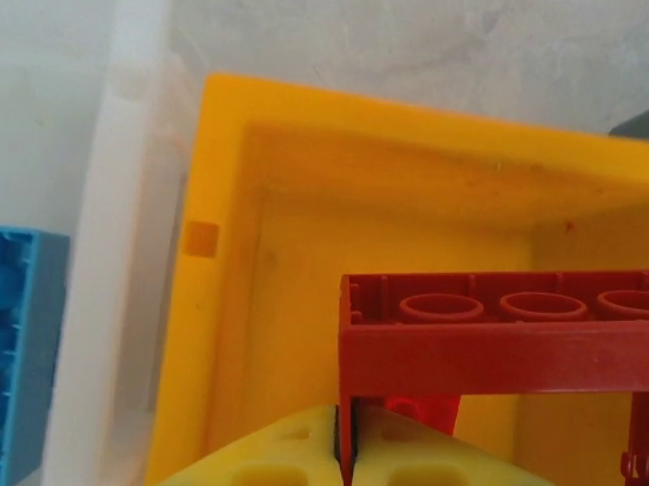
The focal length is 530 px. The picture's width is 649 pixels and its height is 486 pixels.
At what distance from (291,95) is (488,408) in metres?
0.133

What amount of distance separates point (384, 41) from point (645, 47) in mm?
105

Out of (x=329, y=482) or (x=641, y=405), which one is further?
(x=641, y=405)

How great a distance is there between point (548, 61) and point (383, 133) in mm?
123

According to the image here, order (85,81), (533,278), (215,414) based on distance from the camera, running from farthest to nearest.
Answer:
(85,81), (215,414), (533,278)

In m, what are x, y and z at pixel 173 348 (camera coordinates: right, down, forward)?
(-0.030, 0.021, 0.106)

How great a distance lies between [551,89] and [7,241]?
18.8 centimetres

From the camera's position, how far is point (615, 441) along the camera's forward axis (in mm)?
129

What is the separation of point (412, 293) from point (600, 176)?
5.4cm

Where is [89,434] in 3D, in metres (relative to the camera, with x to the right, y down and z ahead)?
(-0.045, 0.037, 0.102)

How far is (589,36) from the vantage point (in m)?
0.198

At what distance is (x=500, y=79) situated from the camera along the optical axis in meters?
0.194

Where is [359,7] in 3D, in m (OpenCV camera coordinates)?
(0.013, -0.087, 0.192)

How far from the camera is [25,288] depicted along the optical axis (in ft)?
0.432

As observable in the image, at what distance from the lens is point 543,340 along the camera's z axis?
6.5cm

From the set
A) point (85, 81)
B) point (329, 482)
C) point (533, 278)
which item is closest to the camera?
point (329, 482)

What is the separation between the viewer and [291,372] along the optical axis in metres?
0.178

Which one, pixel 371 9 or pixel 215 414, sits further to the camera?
pixel 371 9

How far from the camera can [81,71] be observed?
17.8 centimetres

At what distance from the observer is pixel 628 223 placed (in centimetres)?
13.5

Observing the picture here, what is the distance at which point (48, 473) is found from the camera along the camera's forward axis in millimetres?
101

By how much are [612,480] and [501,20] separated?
16.0cm

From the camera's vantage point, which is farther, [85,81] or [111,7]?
[85,81]
